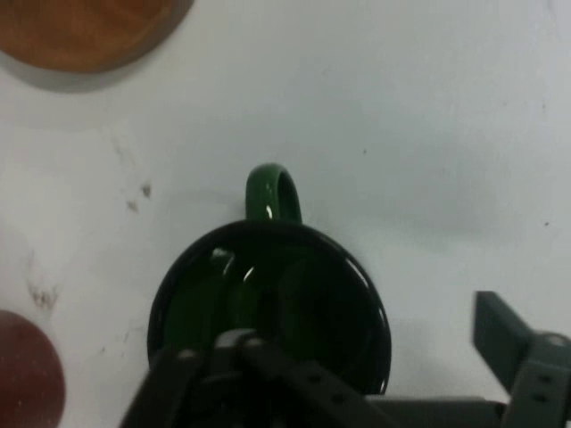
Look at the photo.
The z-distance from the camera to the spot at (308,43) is two hundred eighty-six millimetres.
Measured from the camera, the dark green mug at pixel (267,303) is two hundred thirty millimetres away.
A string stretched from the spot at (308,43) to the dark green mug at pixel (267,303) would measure one hundred forty-two millimetres.
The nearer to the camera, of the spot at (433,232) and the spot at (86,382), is the spot at (433,232).
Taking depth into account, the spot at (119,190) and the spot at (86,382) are one hundred twelve millimetres apart.
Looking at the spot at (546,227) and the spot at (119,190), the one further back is the spot at (119,190).
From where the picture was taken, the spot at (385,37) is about two hundred seventy-seven millimetres away.
